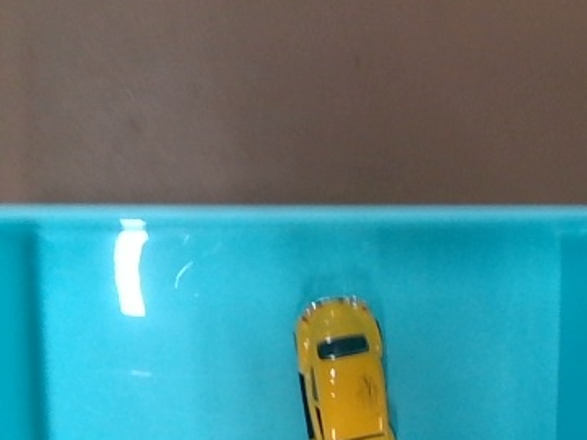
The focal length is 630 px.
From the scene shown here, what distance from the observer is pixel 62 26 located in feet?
1.120

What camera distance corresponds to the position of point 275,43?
0.350 m

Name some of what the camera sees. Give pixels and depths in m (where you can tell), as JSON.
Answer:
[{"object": "bin", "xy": [291, 220]}, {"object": "car", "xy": [343, 416], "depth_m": 0.307}]

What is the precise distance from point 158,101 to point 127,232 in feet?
0.234

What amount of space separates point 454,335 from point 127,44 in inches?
9.39

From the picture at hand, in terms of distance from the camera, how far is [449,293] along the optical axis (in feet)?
1.162

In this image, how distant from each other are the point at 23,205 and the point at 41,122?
0.143 ft

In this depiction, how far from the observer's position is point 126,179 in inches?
13.47

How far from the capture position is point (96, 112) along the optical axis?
1.122ft

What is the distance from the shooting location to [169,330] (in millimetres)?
342

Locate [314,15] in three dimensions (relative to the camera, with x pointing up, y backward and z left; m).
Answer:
(0.111, -0.352, -0.012)

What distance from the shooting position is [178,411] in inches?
13.51

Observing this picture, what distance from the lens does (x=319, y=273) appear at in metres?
0.348

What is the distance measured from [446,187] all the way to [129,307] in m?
0.187

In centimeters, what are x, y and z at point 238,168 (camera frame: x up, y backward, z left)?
(2.7, -34.7, 2.9)
